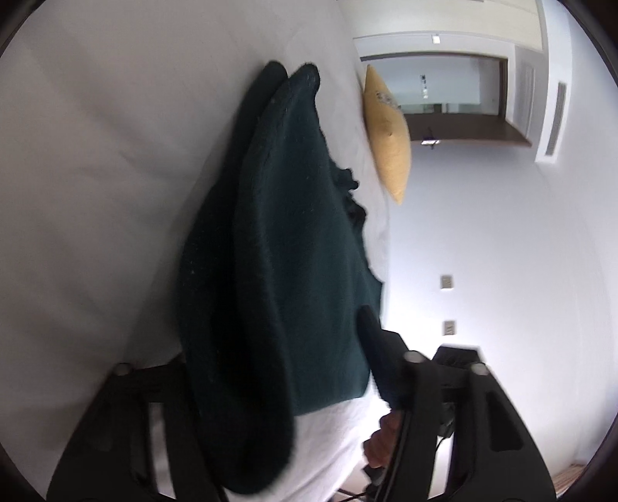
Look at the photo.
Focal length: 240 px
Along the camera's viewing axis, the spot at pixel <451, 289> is 1.7 m out.
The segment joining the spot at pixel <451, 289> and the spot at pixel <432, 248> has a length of 0.4 m.
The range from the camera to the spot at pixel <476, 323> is 1.5 m.
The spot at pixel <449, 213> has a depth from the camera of 2.0 m.
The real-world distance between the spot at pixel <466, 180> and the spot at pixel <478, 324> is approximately 1.5 m.
